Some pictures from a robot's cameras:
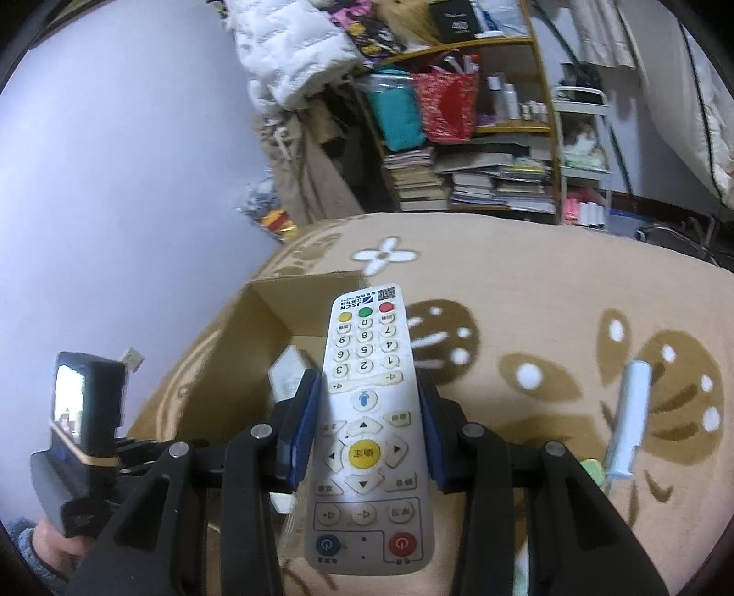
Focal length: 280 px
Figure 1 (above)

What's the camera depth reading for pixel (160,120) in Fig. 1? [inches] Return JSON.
{"result_in": 30.4}
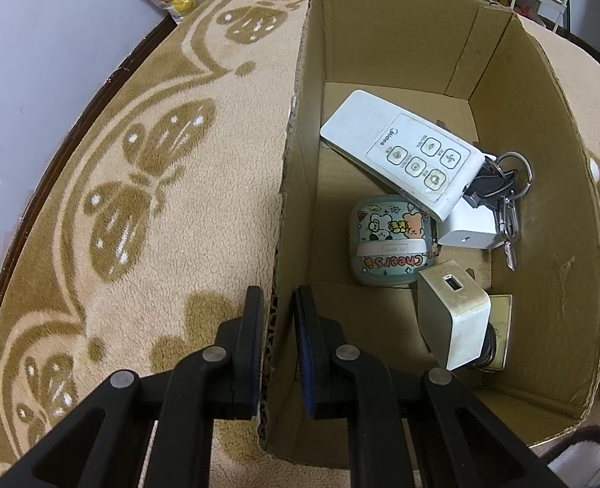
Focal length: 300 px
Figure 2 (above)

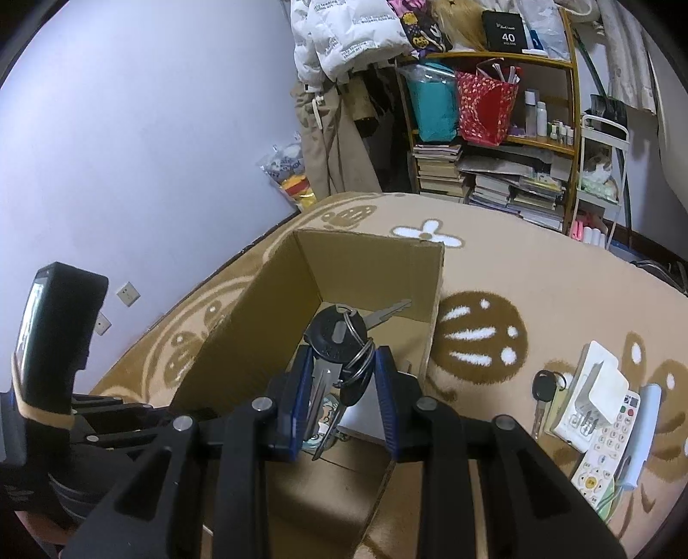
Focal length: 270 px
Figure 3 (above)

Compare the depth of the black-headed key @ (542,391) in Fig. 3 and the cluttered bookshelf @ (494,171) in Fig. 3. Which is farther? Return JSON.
{"result": "cluttered bookshelf"}
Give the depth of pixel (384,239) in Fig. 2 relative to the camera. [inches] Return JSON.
{"result_in": 6.9}
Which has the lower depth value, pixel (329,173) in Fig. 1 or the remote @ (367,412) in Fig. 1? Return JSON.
{"result": "remote @ (367,412) in Fig. 1"}
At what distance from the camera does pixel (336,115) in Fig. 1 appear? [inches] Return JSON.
{"result_in": 39.5}
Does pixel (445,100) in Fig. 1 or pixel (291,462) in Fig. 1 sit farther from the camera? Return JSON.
{"result": "pixel (445,100) in Fig. 1"}
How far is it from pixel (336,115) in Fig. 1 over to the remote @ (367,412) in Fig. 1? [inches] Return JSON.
{"result_in": 48.8}
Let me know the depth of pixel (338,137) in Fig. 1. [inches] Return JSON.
{"result_in": 41.0}
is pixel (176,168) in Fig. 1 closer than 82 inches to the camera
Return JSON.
{"result": true}
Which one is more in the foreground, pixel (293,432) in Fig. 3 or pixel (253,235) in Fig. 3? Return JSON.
{"result": "pixel (293,432) in Fig. 3"}
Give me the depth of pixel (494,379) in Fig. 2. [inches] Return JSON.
{"result_in": 6.0}
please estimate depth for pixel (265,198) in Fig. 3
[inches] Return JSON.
{"result_in": 48.2}
